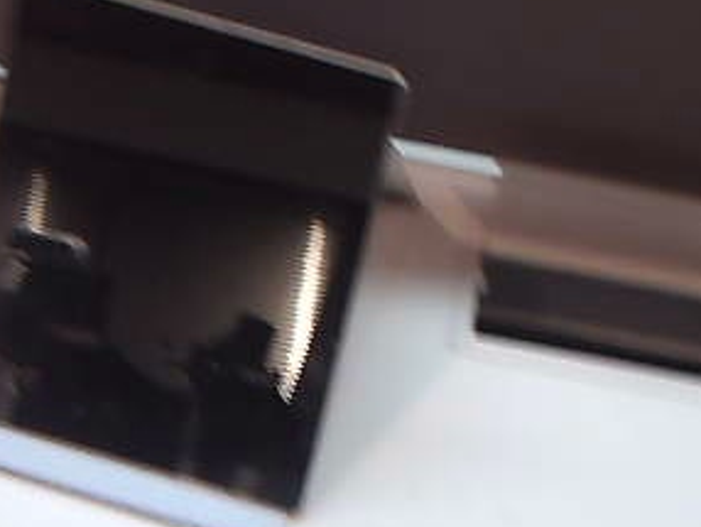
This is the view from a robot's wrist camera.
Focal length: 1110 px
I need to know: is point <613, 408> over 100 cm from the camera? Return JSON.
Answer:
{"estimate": false}
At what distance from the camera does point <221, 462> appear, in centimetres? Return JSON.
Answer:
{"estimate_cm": 59.6}
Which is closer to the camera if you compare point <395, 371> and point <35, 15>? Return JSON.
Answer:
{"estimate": "point <35, 15>"}
